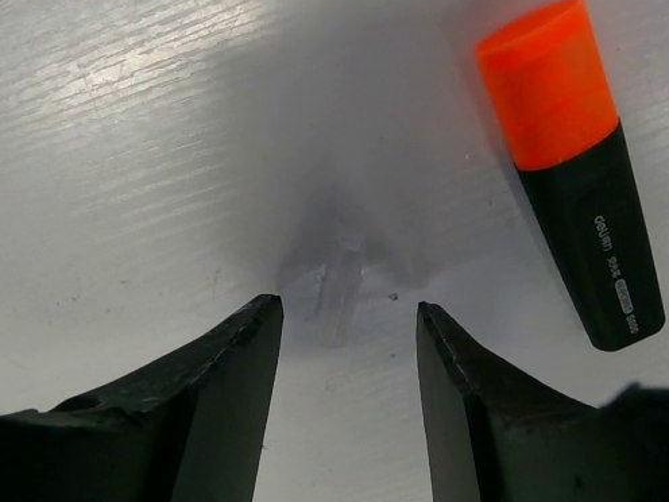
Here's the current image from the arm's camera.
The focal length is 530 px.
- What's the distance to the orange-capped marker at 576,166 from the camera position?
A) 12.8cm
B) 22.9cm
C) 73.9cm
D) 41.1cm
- A
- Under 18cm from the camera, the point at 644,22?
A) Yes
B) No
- A
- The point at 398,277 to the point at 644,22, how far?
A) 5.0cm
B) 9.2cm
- B
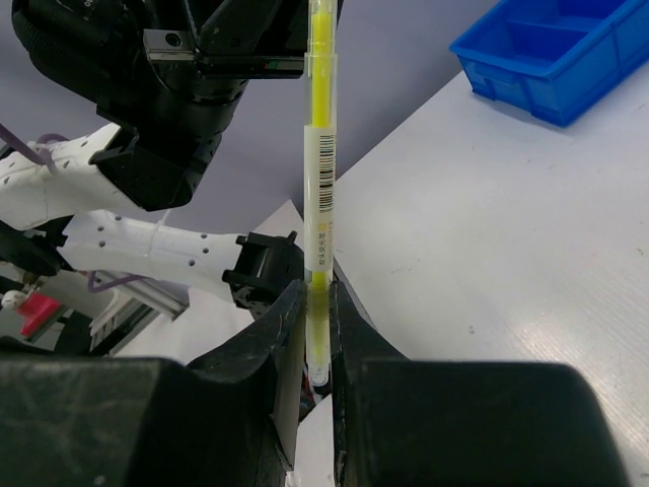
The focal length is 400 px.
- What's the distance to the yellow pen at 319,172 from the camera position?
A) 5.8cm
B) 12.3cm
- B
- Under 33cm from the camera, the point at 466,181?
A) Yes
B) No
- B
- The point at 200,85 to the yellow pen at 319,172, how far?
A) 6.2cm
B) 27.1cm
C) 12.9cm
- C
